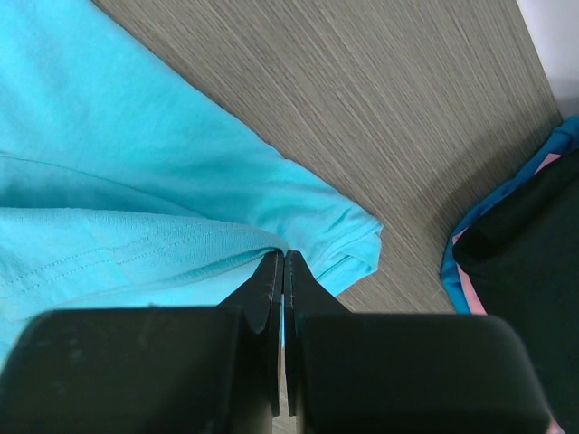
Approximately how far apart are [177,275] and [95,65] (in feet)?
0.397

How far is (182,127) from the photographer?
0.209 metres

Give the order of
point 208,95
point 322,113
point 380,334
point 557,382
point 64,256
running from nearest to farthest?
point 380,334 < point 64,256 < point 208,95 < point 322,113 < point 557,382

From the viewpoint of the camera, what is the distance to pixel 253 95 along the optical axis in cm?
22.5

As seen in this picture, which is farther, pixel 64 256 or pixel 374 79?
pixel 374 79

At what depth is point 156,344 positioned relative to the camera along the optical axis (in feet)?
0.106

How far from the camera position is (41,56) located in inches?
7.05

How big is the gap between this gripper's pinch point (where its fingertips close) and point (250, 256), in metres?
0.026

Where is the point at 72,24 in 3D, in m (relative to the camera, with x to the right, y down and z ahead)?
(-0.112, -0.099, 0.181)

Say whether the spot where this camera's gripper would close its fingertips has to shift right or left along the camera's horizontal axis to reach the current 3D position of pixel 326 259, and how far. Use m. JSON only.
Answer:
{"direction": "right", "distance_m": 0.029}

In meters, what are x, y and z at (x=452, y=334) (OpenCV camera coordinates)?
(0.015, 0.011, 0.033)

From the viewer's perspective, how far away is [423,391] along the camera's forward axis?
30mm

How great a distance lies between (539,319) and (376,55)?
0.219 metres

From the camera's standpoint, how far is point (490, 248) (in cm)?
23.6

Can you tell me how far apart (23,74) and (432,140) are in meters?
0.273

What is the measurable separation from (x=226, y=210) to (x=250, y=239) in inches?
2.57

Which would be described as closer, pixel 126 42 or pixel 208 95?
pixel 126 42

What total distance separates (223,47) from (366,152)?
123mm

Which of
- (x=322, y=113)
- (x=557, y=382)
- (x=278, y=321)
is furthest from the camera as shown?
(x=557, y=382)

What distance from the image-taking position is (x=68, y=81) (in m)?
0.186

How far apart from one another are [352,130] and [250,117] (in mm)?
76

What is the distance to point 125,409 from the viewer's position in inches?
1.14

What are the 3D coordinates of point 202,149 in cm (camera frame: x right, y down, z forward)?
(-5.4, -4.1, 21.6)

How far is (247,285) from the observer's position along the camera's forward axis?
10.2 cm

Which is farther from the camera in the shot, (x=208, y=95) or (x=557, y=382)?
(x=557, y=382)

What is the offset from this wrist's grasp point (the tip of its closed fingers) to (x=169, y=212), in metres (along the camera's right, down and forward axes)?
(-0.072, -0.021, 0.068)

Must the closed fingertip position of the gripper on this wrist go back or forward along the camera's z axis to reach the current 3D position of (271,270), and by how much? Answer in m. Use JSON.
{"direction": "back", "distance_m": 0.034}
